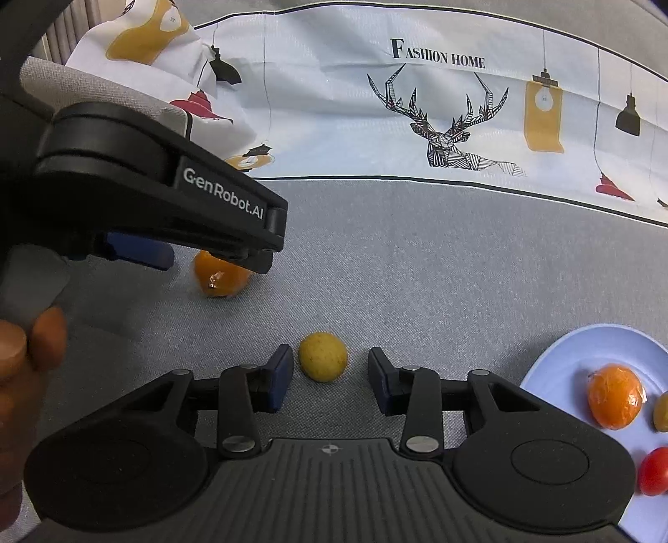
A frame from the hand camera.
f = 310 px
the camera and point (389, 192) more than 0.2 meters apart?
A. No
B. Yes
B. Yes
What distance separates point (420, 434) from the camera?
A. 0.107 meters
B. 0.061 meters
B. 0.061 meters
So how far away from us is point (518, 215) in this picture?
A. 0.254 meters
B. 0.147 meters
A. 0.254 meters
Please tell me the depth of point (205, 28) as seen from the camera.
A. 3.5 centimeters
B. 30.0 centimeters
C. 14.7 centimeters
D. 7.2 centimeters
B. 30.0 centimeters
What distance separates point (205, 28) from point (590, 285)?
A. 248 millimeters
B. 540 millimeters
B. 540 millimeters
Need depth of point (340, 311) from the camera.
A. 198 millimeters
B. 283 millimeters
A. 198 millimeters
